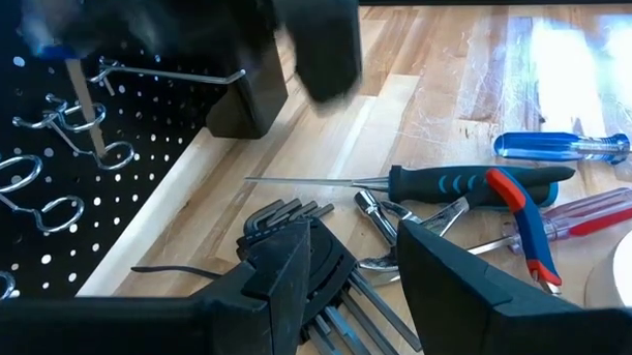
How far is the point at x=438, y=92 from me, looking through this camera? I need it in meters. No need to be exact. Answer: 0.39 m.
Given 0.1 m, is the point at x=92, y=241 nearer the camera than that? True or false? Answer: False.
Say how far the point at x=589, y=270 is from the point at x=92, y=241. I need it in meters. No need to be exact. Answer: 0.35 m.
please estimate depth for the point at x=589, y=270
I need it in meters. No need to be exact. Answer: 0.22 m.
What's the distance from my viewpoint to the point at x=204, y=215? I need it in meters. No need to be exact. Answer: 0.31 m.
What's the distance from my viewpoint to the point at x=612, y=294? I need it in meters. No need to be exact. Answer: 0.19 m.
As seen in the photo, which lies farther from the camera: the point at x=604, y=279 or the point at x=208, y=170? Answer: The point at x=208, y=170.
